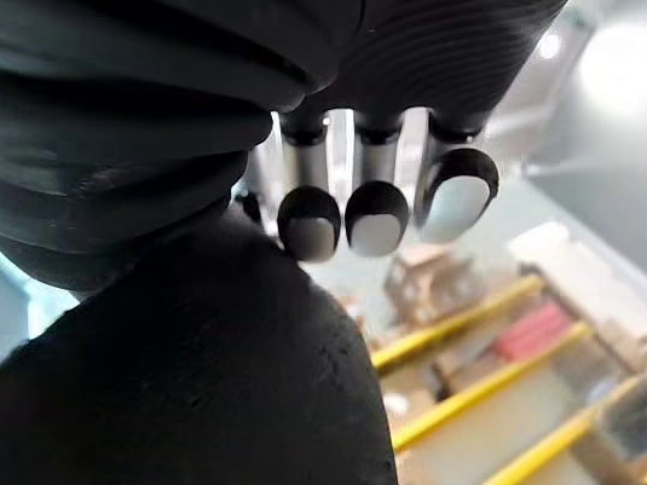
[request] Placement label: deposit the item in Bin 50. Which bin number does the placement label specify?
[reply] The label specifies bin number 50.
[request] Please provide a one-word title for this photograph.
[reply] Robotics
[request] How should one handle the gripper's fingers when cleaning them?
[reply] Gently, with the power off.
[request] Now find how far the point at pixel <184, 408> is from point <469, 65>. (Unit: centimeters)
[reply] 8.5
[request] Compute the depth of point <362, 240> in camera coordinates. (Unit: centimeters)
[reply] 12.5
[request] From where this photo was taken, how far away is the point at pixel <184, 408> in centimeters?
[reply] 5.8
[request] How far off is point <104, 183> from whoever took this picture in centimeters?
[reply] 6.1
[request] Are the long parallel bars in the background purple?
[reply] No, they are yellow.
